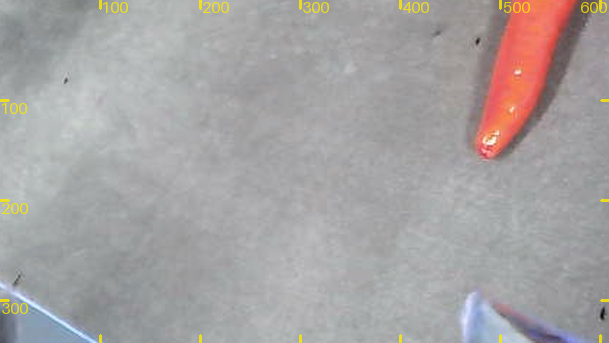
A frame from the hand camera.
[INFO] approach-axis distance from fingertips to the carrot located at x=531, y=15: 234 millimeters
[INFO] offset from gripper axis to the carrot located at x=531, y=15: right 149 millimeters and up 32 millimeters
